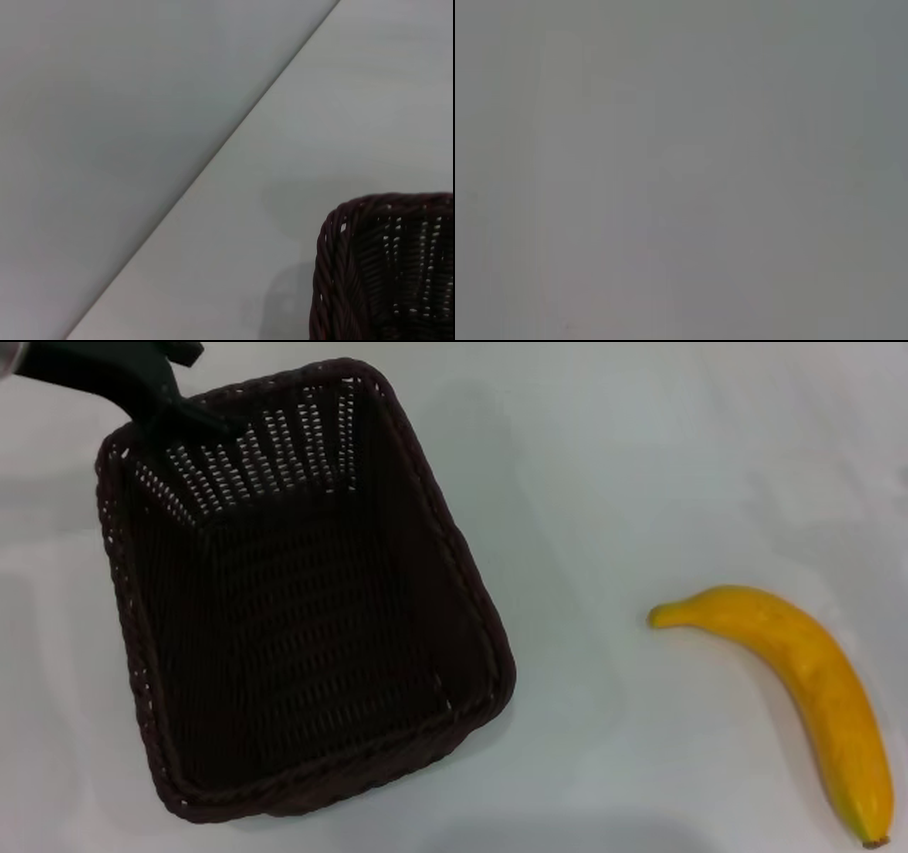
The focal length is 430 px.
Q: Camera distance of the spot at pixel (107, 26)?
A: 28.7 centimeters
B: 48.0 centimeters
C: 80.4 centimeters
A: A
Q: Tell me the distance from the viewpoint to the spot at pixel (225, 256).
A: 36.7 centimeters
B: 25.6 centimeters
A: A
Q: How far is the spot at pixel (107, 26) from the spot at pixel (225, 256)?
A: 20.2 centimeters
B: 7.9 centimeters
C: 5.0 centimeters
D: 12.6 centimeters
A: A
